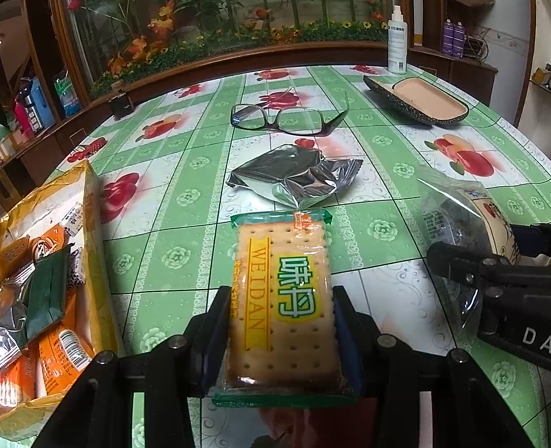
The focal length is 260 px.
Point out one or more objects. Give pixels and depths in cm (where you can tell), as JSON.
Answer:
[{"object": "open glasses case", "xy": [420, 102]}, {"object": "white spray bottle", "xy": [398, 40], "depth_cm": 41.6}, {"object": "green fruit-patterned tablecloth", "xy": [387, 229], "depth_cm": 17.2}, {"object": "open yellow snack bag", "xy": [31, 299]}, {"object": "silver foil packet", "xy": [296, 175], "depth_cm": 18.1}, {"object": "green-edged cracker packet", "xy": [284, 299], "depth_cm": 11.1}]

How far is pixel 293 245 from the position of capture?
0.447 feet

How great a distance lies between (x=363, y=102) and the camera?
0.341m

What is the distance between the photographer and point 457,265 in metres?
0.104

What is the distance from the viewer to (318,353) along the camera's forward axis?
0.303 feet

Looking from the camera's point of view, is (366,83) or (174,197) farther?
(366,83)

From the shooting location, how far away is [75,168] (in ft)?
0.859

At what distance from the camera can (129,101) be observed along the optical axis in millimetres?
502

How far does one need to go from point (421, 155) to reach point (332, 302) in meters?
0.210

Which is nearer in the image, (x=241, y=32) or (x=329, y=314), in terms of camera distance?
(x=329, y=314)

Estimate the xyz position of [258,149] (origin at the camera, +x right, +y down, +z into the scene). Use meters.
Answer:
(-0.018, -0.082, 0.270)

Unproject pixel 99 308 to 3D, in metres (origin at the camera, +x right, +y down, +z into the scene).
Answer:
(-0.108, 0.051, 0.122)

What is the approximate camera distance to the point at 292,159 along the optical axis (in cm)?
19.8

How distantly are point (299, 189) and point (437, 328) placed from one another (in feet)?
0.417

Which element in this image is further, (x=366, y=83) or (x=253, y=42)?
(x=253, y=42)

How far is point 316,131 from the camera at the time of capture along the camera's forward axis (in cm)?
28.4

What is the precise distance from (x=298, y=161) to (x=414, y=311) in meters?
0.136

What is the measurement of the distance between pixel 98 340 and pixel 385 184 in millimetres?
239
